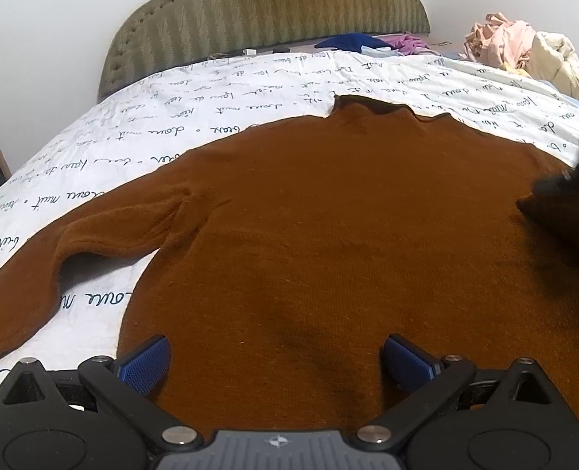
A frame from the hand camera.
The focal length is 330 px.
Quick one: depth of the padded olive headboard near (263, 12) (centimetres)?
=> about 118.8 centimetres
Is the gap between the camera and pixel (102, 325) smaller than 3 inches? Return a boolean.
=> false
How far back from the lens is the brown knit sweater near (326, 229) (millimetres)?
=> about 230 millimetres
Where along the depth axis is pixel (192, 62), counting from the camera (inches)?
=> about 44.1 inches
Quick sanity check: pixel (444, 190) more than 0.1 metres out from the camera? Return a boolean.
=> true
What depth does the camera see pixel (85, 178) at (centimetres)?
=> about 31.6 centimetres
